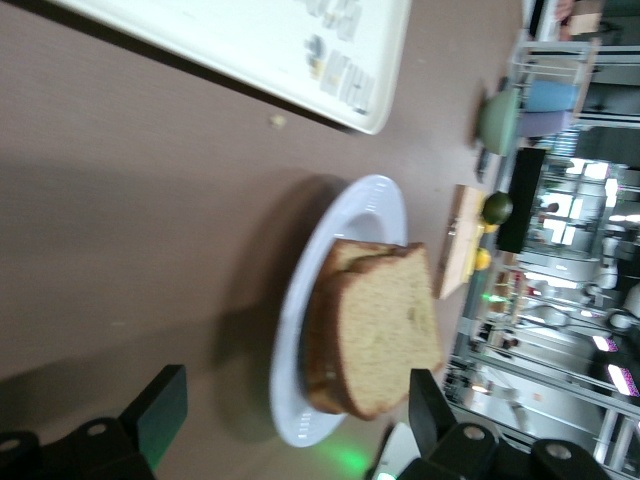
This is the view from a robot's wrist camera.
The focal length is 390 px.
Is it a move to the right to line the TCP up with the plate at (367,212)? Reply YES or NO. YES
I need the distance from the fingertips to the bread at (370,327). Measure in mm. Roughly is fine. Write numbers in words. one hundred fourteen millimetres
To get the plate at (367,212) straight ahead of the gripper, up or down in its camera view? up
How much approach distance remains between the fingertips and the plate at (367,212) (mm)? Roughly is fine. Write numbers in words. one hundred forty-nine millimetres
